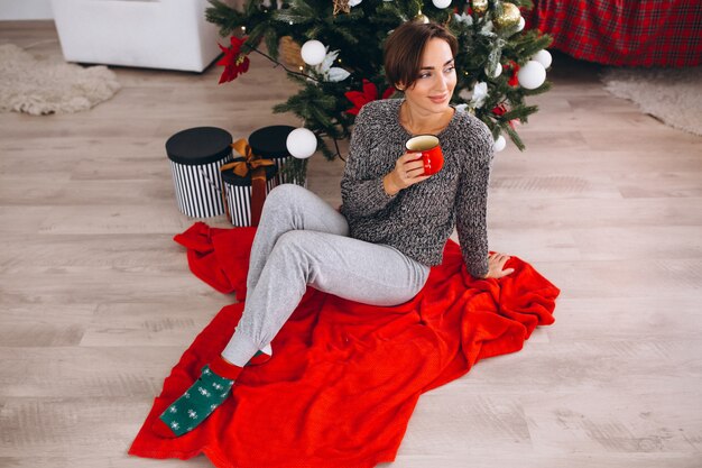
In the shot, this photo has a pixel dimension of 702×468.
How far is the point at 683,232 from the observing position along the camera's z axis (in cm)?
198

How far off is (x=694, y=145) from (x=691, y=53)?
59 cm

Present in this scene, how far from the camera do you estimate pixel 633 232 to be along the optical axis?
1992 mm

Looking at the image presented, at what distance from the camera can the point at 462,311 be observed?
5.40ft

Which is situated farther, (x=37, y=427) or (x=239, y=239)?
(x=239, y=239)

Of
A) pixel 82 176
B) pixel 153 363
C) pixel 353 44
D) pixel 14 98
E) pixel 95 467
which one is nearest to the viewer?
pixel 95 467

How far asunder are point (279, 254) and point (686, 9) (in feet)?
7.62

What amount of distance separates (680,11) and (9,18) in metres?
3.71

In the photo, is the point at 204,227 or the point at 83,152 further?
the point at 83,152

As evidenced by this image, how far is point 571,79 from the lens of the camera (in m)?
3.00

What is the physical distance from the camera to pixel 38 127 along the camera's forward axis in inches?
105

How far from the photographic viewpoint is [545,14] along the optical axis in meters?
2.73

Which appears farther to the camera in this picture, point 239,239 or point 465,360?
point 239,239

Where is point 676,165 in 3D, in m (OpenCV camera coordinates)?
(1.24, -0.26, 2.32)

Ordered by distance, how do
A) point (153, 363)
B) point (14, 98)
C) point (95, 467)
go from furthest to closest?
point (14, 98)
point (153, 363)
point (95, 467)

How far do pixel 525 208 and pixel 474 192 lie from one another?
0.74 metres

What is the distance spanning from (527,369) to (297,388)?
1.89 ft

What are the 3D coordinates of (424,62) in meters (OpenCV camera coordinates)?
(0.16, -0.36, 1.29)

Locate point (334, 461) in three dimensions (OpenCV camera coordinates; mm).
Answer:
(-35, 484, 1296)

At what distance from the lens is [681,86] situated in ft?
9.23

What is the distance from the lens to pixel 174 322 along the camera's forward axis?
1.69m

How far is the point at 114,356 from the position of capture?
1.58 metres

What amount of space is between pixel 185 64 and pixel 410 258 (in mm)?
1986
